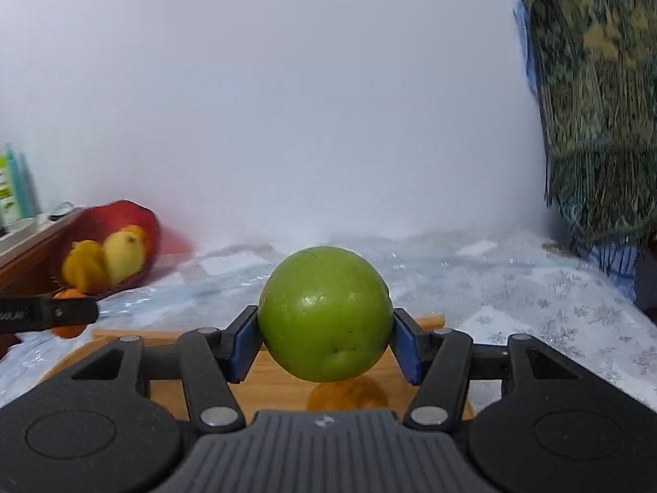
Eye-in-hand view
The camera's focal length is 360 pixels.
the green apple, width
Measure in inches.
1.8
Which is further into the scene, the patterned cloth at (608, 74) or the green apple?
patterned cloth
